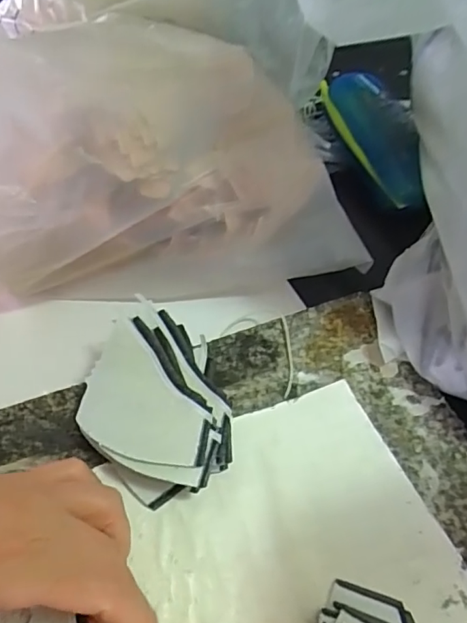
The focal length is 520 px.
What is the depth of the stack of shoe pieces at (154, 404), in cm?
30.0
